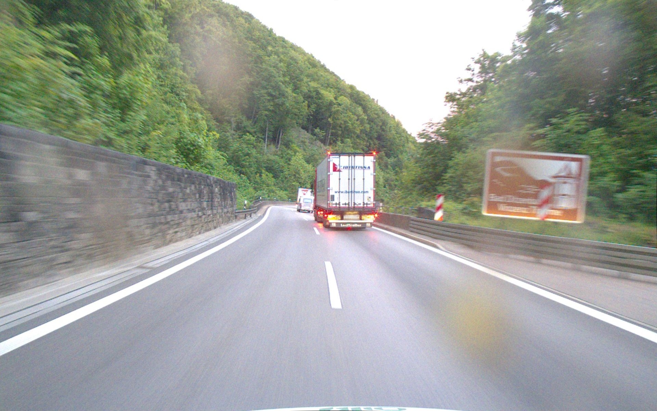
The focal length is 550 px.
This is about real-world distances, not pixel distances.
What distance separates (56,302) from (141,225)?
665cm

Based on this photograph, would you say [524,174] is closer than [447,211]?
Yes

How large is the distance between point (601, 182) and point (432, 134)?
19.1m

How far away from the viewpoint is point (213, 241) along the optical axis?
21.6 m

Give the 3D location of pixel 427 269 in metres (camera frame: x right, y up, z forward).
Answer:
(2.20, -1.51, 12.98)

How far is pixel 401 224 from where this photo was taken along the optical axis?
99.1ft

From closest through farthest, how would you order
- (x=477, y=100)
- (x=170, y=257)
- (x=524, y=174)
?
(x=170, y=257)
(x=524, y=174)
(x=477, y=100)

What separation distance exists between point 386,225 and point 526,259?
17734 mm

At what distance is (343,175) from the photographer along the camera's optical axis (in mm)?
28274

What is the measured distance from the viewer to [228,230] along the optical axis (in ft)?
93.0

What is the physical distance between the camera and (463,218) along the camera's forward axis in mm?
20934

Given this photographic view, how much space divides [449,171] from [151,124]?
20523 mm

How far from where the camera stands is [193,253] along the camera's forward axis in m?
16.8

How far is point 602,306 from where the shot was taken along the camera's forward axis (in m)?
8.59

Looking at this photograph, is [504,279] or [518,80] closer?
[504,279]

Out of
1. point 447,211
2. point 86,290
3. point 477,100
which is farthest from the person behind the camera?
point 477,100

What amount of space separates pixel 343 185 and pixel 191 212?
907cm

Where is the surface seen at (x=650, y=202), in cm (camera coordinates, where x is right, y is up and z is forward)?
(1376, -2, 2403)

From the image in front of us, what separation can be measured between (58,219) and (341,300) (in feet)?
18.2

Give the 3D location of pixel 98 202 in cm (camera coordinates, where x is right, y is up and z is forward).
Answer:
(-519, -1, 1216)

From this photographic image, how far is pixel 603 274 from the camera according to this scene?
1422 centimetres

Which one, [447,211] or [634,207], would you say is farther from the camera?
[634,207]

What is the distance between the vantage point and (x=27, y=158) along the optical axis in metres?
9.20
